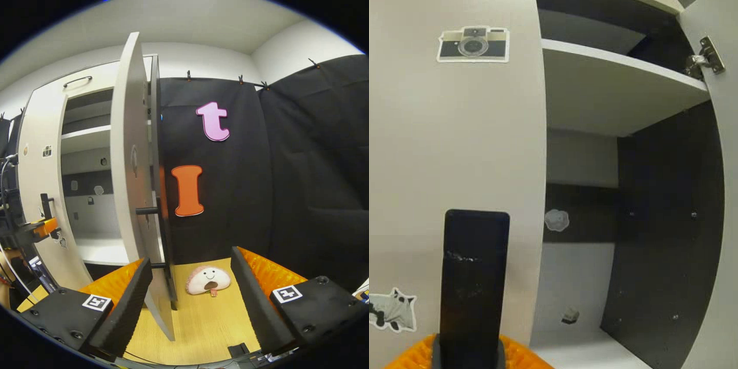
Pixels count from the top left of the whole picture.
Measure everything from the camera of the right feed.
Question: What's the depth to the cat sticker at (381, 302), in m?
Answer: 0.139 m

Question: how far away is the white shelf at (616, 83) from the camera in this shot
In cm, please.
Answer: 30.5 cm

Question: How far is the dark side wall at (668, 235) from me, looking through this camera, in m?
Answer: 0.401 m

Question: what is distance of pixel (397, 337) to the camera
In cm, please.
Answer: 13.8 cm

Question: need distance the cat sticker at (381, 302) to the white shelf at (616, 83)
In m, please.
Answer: 0.334 m

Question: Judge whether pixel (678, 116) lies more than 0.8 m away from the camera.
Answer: No

